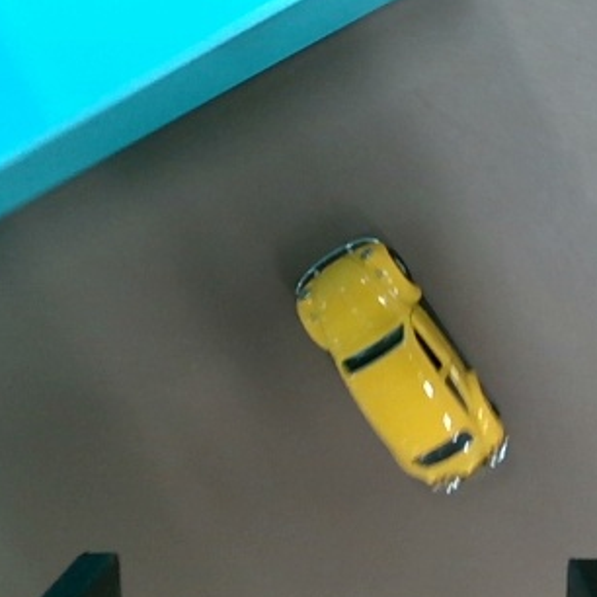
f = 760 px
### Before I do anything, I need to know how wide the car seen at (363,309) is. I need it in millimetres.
46 mm.

